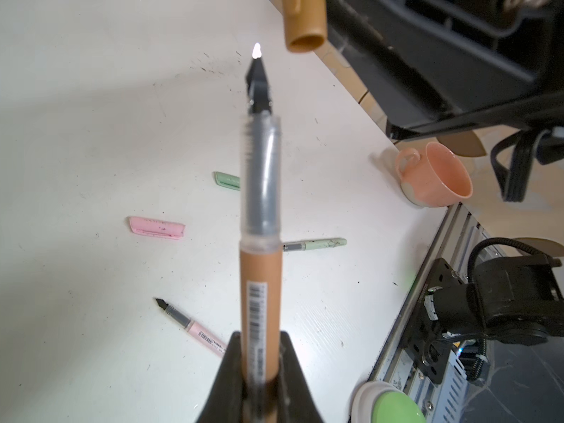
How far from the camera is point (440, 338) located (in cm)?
37.4

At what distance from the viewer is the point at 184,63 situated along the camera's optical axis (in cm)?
38.0

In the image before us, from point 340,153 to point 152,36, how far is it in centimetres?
38.1

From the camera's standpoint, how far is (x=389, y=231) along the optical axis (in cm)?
44.4

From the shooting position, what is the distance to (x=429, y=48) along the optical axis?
7.6 centimetres

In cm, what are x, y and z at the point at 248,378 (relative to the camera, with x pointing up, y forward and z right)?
(-4.6, 7.0, -1.0)

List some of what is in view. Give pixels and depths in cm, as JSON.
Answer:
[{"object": "brown-orange pen", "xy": [259, 293], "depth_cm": 6.4}]

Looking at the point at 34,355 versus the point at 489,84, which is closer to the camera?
the point at 489,84

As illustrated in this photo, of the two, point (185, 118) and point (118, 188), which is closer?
point (118, 188)

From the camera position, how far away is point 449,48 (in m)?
0.07

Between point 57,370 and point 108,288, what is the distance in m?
0.07

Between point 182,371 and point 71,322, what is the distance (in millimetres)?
108

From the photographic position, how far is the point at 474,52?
0.240 feet

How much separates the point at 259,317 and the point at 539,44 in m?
0.11

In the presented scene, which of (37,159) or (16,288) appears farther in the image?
(37,159)

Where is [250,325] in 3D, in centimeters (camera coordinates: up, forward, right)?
(-3.0, 6.6, -0.9)

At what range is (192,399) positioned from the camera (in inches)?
8.46

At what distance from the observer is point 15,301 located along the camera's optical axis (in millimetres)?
181
